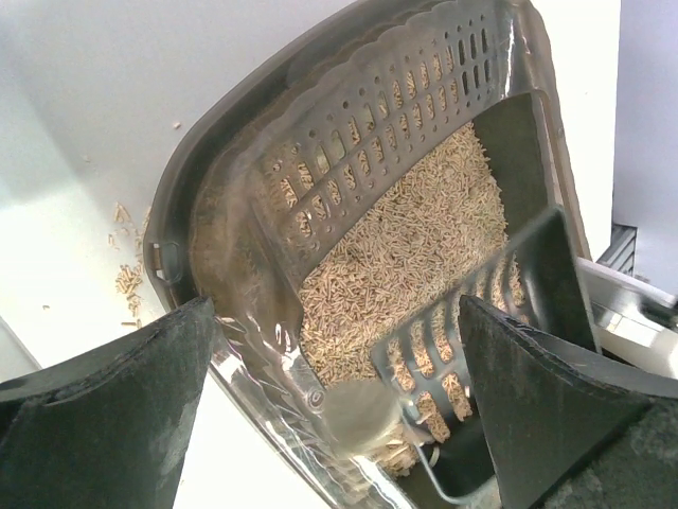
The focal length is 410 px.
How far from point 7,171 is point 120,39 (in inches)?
2.76

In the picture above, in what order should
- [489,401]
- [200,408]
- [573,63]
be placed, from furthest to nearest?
[573,63] → [200,408] → [489,401]

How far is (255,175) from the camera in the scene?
14.7cm

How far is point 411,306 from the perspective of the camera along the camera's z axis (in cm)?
30.4

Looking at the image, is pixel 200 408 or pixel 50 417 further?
pixel 200 408

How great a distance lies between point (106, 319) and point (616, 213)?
743 millimetres

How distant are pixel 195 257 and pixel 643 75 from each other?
0.658m

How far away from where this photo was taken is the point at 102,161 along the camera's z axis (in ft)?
0.582

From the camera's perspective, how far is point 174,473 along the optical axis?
11.3cm

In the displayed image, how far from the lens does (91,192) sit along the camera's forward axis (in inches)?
6.99

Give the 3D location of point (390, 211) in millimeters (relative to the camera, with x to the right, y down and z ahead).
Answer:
(31, -28, 262)

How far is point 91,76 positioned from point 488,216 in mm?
276

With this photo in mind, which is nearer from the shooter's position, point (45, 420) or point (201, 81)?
point (45, 420)

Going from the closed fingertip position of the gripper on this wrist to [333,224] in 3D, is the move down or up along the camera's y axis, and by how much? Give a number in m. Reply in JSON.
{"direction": "up", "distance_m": 0.032}

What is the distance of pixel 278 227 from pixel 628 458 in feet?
0.409

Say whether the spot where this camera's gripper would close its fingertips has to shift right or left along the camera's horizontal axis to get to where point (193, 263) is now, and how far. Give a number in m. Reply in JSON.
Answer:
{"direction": "left", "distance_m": 0.048}

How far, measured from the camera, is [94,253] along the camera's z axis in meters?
0.183

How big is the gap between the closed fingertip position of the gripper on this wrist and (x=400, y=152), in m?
0.084

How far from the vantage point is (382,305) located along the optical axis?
0.926ft

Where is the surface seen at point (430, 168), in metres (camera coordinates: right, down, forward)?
(0.060, -0.059, 0.278)

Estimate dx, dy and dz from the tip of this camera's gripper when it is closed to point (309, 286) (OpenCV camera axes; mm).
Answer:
(-16, -1, 85)

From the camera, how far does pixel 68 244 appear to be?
0.577ft

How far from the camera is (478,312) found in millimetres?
129

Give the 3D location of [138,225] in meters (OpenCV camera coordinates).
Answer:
(-0.096, -0.014, 0.192)

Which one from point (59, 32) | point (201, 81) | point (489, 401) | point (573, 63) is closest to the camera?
point (489, 401)

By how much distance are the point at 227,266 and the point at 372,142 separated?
8.4 centimetres

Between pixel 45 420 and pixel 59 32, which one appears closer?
pixel 45 420
